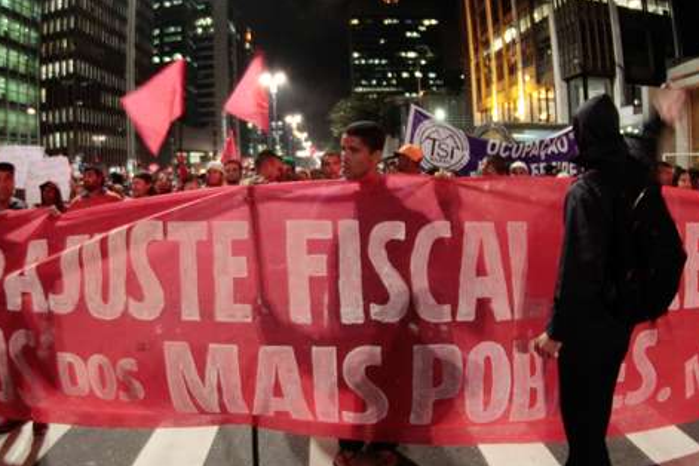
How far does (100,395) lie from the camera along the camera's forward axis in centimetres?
375

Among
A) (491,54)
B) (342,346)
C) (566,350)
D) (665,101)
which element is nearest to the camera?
(566,350)

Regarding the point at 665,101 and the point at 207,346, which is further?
the point at 665,101

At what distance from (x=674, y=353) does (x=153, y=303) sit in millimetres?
3729

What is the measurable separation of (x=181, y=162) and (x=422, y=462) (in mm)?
18000

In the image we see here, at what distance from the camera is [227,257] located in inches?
143

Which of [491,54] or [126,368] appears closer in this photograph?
[126,368]

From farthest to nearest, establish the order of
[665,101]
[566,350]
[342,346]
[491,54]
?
[491,54] > [665,101] > [342,346] > [566,350]

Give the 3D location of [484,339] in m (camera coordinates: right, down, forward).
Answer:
(0.89, 0.70, 3.60)

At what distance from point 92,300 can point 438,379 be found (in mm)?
2486

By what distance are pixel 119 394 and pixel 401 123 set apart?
69.5 meters

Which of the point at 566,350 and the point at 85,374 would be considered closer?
the point at 566,350

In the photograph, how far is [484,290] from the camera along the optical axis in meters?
3.61

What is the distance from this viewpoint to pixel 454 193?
362 cm

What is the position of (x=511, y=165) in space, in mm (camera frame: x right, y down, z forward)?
(3018, -1264, 10269)

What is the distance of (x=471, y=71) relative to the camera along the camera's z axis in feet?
257

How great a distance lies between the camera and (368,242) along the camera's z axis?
3.52 meters

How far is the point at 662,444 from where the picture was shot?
13.8ft

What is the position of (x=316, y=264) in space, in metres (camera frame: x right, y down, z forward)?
(-0.22, 0.21, 3.56)

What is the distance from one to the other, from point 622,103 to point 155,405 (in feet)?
145

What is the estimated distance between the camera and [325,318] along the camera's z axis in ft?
11.6

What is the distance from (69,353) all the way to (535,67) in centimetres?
5989

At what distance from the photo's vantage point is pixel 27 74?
71709mm
